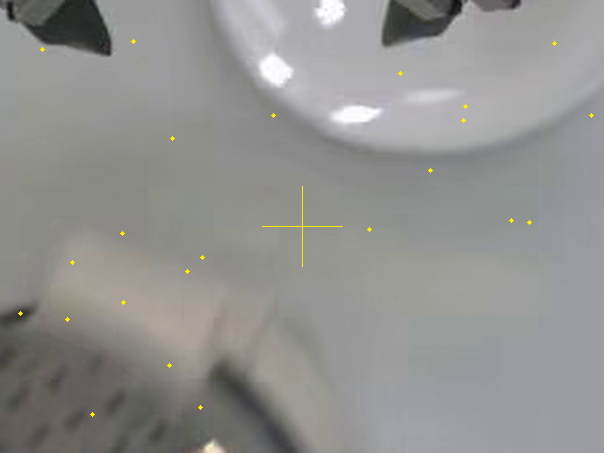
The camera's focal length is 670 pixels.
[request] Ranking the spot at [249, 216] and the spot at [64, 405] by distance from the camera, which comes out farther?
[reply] Farther: the spot at [249, 216]
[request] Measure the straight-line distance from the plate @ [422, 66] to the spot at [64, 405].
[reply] Around 0.310 m, point to point.
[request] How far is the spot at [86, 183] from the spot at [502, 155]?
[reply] They're about 0.308 m apart.
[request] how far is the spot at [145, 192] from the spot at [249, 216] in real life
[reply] That's roughly 0.083 m.
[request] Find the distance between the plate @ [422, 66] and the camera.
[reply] Close to 0.458 m.
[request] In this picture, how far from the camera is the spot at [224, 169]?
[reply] It's 0.490 m away.
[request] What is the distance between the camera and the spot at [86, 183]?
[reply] Close to 0.511 m.
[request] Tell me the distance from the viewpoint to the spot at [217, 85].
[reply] Approximately 0.491 m.
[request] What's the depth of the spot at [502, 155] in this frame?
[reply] About 0.454 m.
